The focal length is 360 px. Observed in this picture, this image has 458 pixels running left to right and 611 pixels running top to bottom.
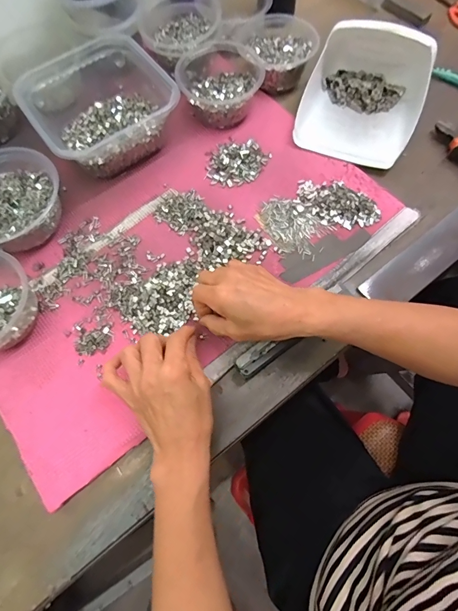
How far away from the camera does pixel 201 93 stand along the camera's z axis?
512mm

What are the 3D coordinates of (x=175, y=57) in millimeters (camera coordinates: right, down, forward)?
(-75, -350, 503)

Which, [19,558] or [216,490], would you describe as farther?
[216,490]

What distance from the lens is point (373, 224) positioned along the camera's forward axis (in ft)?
1.457

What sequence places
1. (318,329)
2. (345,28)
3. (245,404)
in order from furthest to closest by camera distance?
(345,28), (245,404), (318,329)

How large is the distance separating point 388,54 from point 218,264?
0.382 meters

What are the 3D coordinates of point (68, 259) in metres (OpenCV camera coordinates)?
(-0.199, -0.057, 0.442)

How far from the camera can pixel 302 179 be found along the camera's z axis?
1.560 ft

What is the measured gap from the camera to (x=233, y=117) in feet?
1.592

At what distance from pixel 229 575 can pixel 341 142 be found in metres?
0.968

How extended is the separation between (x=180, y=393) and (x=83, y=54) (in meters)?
0.483

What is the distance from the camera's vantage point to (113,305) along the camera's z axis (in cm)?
41.9

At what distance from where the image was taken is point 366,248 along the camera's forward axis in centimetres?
43.6

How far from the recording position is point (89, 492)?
1.169 ft

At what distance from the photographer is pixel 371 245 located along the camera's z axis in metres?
0.438

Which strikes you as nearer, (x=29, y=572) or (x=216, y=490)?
(x=29, y=572)

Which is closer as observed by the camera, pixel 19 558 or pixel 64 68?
pixel 19 558

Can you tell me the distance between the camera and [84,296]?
0.425 meters

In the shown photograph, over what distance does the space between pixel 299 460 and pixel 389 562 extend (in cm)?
18.8

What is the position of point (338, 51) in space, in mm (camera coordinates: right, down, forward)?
(156, -363, 510)

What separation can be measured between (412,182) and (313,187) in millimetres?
135

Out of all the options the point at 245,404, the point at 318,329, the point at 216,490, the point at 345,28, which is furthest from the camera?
the point at 216,490

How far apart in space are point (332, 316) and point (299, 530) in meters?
0.349
